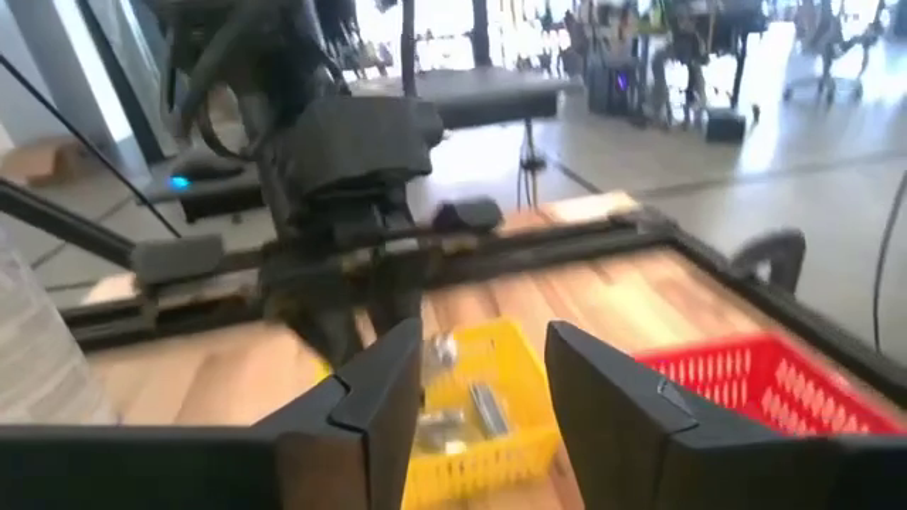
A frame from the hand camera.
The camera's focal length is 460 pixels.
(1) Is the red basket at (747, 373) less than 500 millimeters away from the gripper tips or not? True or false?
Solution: true
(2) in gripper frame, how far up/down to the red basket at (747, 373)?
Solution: down 134 millimeters
